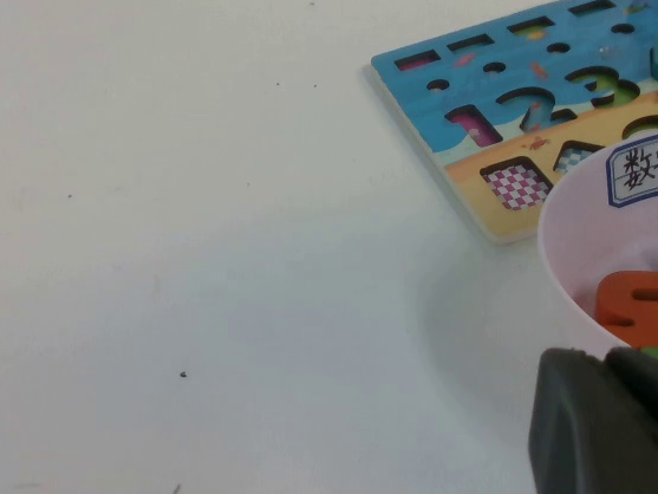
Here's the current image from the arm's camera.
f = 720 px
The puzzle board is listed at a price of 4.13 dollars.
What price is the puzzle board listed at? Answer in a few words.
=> 4.13 dollars
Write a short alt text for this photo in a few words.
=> Puzzle board and bowl on white table
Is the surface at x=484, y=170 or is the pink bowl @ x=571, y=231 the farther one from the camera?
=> the surface at x=484, y=170
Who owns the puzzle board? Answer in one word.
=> Unknown
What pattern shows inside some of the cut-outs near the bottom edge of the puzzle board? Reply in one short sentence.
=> They show a checkered pattern.
